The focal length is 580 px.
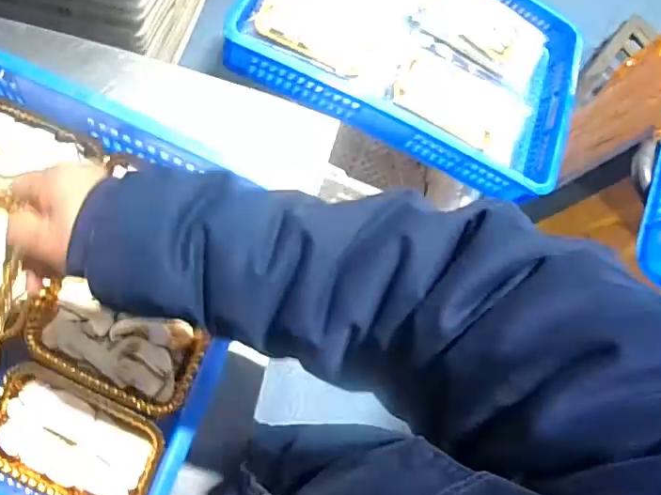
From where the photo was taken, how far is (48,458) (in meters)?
0.531

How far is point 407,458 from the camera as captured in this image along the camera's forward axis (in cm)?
23.6

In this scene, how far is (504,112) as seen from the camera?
0.969m

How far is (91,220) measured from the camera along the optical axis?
1.091 ft

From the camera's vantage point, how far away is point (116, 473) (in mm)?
545

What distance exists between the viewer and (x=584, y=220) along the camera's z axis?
39.11 inches

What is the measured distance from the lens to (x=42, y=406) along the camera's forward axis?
21.22 inches

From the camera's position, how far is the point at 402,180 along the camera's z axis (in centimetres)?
112.8

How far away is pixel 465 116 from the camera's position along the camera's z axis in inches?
37.17
